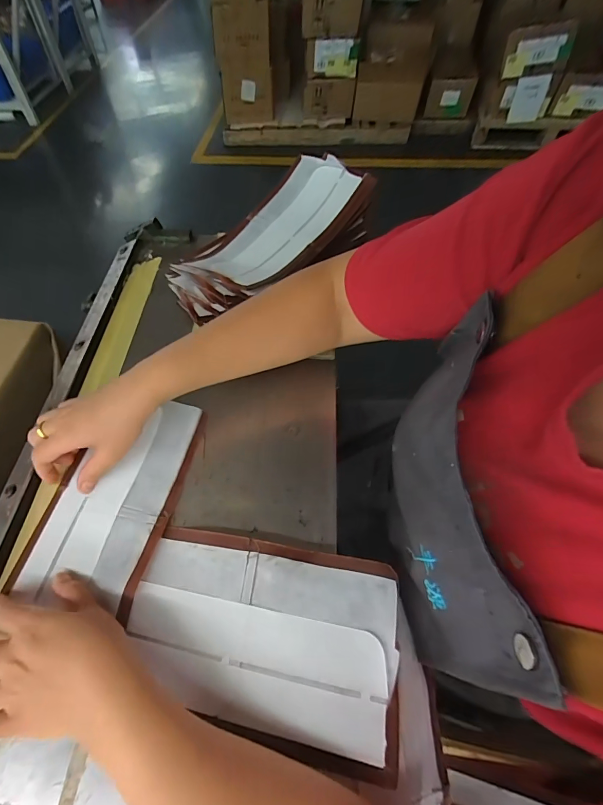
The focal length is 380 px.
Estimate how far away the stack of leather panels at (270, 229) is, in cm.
46.2
